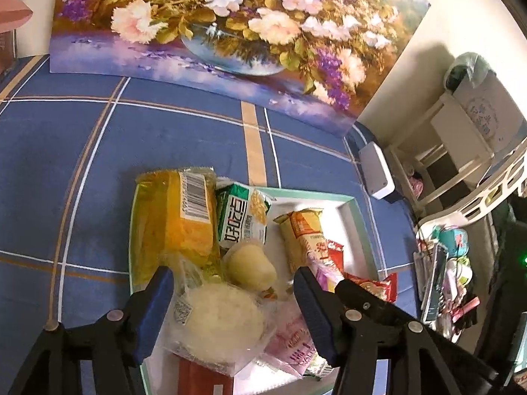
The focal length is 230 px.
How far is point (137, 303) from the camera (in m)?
0.08
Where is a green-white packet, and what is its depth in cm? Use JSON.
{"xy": [241, 216], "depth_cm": 21.3}
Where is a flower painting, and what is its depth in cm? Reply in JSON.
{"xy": [233, 22], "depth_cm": 25.0}
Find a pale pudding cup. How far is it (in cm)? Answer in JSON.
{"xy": [252, 265], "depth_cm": 18.8}
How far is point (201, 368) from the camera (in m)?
0.14
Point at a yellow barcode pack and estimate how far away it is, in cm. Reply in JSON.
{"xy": [177, 224], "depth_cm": 15.5}
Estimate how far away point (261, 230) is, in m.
0.22
